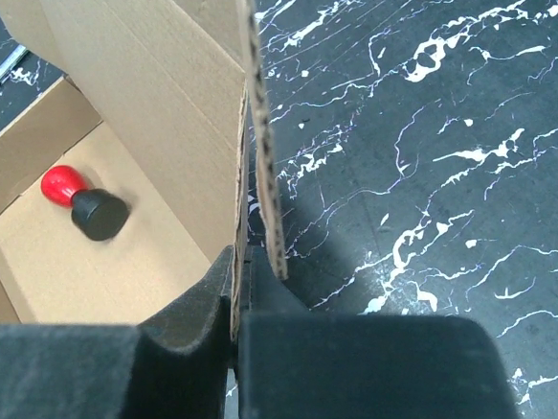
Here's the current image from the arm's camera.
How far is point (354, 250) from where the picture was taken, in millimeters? Roughly 305 mm.
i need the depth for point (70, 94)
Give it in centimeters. 35.3 cm from the camera.
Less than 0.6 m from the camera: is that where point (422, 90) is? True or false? True.
